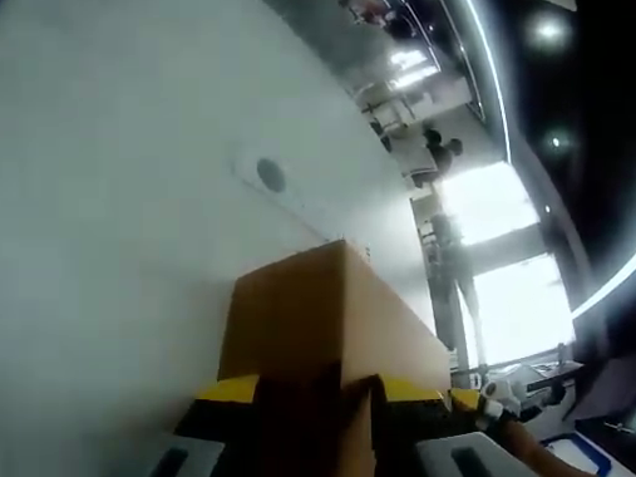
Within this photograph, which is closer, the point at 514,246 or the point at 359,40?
the point at 359,40

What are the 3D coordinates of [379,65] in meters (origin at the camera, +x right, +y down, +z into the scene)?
(0.221, -0.627, 0.793)

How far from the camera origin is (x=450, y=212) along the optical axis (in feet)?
14.695

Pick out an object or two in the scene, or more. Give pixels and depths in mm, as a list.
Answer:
- white table (87, 271): 104 mm
- brown shoe box (325, 334): 115 mm

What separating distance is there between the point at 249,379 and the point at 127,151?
169 millimetres

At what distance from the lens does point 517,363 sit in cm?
122.9

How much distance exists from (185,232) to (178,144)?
3.06 inches

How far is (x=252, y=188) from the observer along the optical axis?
24.5 cm

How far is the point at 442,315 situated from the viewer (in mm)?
2107

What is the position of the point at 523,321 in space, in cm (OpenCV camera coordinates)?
(323.5, 120.8, 306.9)

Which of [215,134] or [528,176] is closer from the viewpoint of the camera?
[215,134]

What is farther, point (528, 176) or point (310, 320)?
point (528, 176)

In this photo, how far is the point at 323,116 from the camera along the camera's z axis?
1.621 ft

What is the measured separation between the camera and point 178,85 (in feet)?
0.658

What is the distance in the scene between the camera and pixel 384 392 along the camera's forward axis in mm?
94

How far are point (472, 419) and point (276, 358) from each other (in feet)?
1.051

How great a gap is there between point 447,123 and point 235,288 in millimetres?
5950

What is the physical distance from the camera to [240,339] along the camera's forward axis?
0.140m
